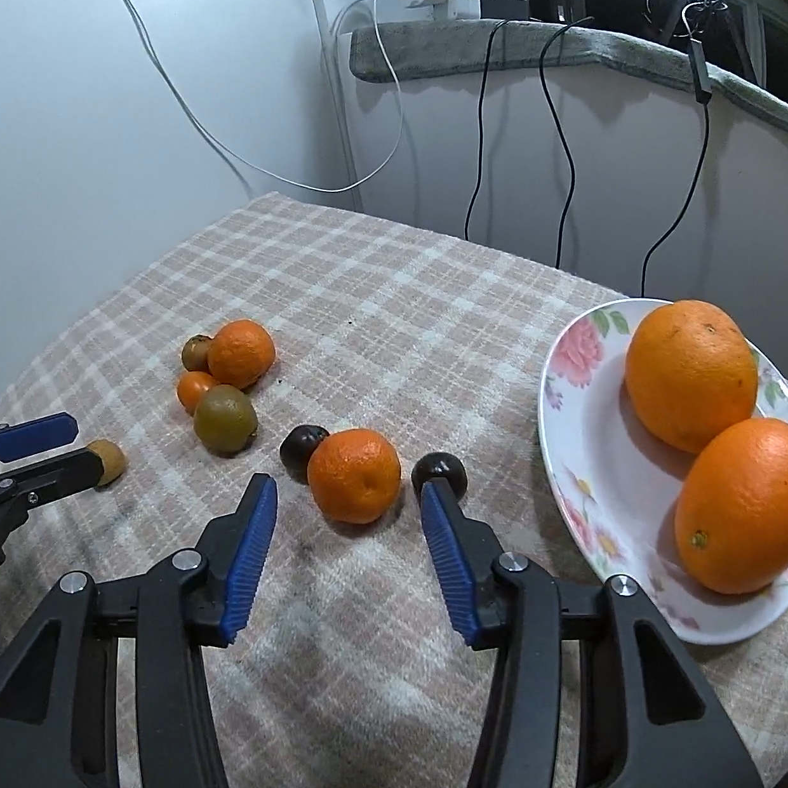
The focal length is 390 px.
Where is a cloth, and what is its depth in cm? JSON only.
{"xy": [350, 698], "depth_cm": 10.8}
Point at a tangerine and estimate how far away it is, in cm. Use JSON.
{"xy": [353, 472], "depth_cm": 13.9}
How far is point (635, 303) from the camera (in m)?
0.169
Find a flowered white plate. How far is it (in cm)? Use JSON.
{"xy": [614, 480], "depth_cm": 13.8}
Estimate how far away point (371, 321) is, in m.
0.239
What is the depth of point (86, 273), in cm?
32.0
